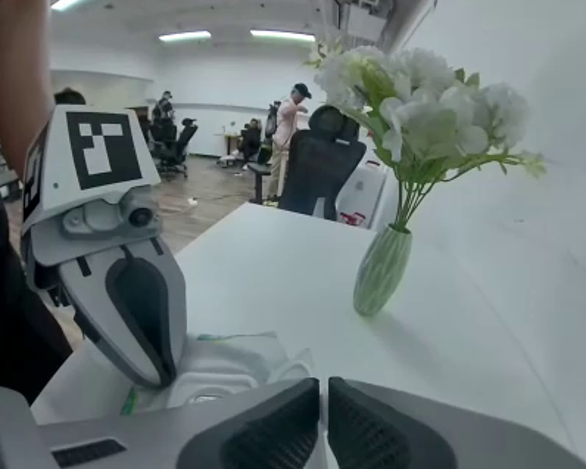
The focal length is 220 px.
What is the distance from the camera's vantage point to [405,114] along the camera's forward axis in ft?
0.405

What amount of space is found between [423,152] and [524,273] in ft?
1.274

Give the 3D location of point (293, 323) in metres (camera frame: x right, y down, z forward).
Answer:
(-0.001, 0.112, 0.265)

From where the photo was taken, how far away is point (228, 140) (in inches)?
220.39

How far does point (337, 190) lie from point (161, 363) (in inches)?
60.44

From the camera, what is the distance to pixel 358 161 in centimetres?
142.4

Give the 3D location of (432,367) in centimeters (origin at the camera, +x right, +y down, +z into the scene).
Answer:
(17.1, 16.3, 21.2)

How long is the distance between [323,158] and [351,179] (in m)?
0.490

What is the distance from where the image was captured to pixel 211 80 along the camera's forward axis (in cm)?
501.9

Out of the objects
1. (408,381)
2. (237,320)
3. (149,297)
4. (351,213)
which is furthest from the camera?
(351,213)

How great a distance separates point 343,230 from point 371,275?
32.9 cm

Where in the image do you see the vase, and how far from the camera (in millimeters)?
[379,270], 255 millimeters

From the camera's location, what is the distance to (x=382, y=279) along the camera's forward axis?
0.842 feet

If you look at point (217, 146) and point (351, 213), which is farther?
point (217, 146)

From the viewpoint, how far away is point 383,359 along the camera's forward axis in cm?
22.5

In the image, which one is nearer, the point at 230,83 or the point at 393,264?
the point at 393,264

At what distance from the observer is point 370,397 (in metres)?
0.076

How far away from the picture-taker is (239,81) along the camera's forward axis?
500.5 cm
